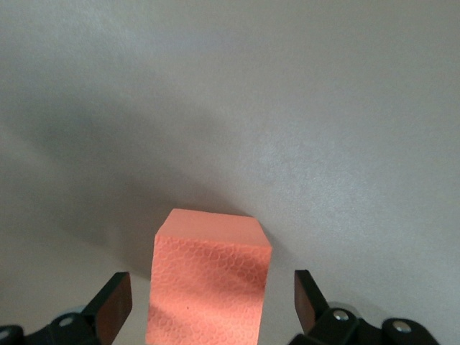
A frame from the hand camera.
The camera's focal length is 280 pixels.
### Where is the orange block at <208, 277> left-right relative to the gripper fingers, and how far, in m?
left by 0.001

